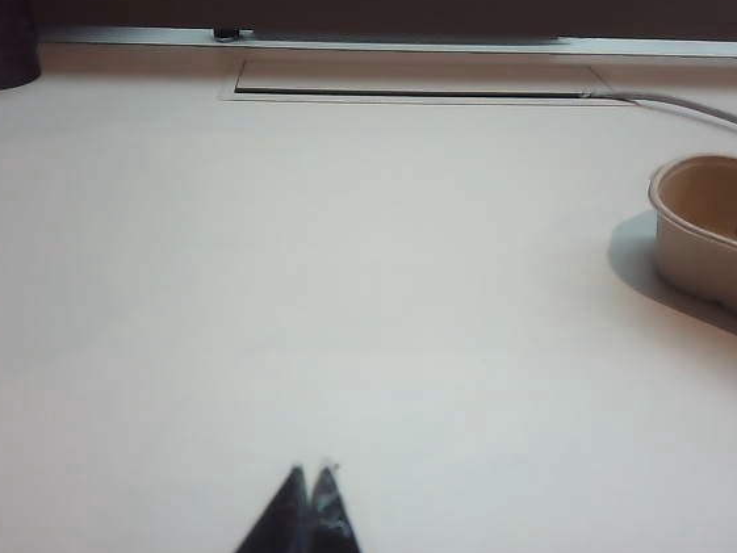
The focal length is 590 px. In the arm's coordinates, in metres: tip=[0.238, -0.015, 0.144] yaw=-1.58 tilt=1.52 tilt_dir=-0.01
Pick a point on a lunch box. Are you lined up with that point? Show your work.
Lunch box: pixel (712, 239)
Where the gripper would land if lowered straight down: below the picture
Error right in the picture ≈ 0.181 m
Error up in the picture ≈ 0.203 m
Picture right, in the arm's axes = (cos(yaw), sin(yaw)) = (cos(-1.58), sin(-1.58)) = (-0.009, -1.000)
Picture up, in the arm's axes = (-sin(yaw), cos(yaw)) = (1.000, -0.009)
Move = error right × picture right + error up × picture up = 0.181 × (-0.009, -1.000) + 0.203 × (1.000, -0.009) = (0.201, -0.183) m
Goal = tip + move = (0.238, -0.015) + (0.201, -0.183) = (0.439, -0.198) m
Length of the move = √(0.201² + (-0.183)²) = 0.272 m
Lined up (within 0.02 m)? 0.272 ≥ 0.02, so no
